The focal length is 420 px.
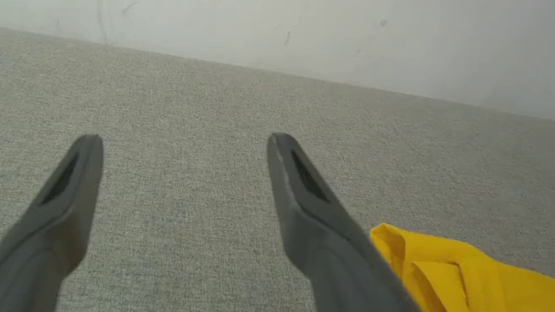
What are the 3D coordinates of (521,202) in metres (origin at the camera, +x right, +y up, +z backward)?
(0.181, -0.033, -0.357)

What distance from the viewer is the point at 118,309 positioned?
7.84 inches

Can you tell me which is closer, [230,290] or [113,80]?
[230,290]

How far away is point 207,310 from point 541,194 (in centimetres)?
29.2

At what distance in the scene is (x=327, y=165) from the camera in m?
0.33

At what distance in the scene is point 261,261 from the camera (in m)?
0.24

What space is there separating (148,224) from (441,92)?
0.59m

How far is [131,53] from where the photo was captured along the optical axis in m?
0.40

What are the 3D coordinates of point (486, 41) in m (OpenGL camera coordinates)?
(0.306, 0.170, -0.653)

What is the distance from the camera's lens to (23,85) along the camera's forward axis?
307mm

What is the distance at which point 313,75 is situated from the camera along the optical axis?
648mm

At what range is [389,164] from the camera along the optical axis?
1.143 feet

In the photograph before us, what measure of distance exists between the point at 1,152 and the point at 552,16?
722 millimetres

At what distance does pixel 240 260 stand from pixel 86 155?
0.16 meters

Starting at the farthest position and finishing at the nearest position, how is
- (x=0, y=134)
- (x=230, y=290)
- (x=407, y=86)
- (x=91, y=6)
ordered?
(x=407, y=86) > (x=91, y=6) > (x=0, y=134) > (x=230, y=290)

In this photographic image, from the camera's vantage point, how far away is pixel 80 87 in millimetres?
324

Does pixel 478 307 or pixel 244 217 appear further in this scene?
pixel 244 217

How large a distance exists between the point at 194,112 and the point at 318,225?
273mm

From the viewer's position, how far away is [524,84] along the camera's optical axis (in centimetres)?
71.8

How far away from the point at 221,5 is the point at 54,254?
1.729 feet

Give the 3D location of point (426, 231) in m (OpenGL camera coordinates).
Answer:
(0.094, -0.047, -0.301)

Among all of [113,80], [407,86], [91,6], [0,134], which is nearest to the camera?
[0,134]

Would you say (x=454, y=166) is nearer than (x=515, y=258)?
No
